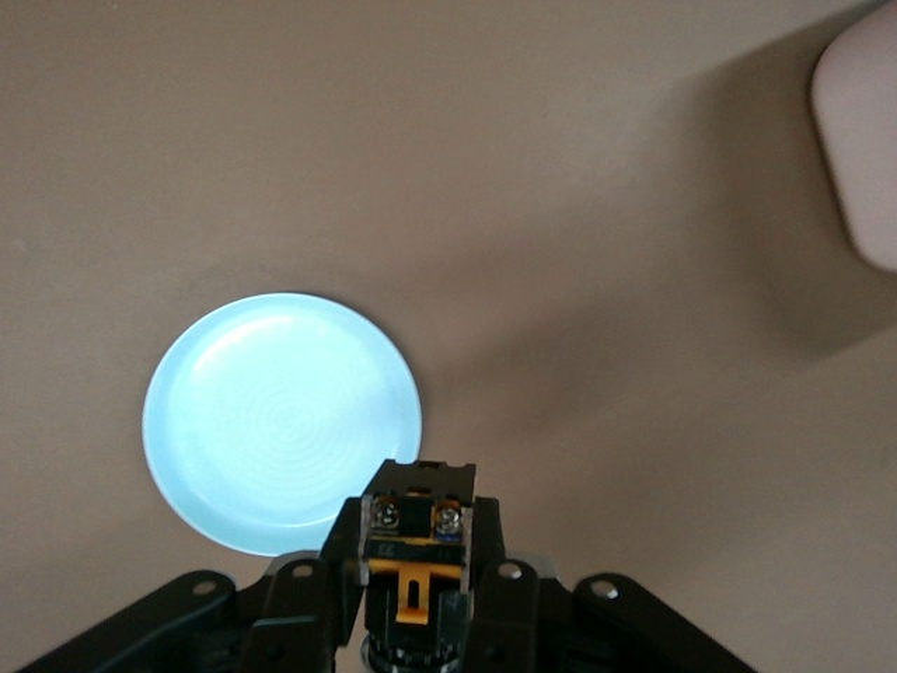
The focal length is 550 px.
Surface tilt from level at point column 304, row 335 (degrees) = 5
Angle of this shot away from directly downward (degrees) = 10
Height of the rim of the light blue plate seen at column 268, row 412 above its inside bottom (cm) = 1
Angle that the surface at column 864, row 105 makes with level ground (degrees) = 81
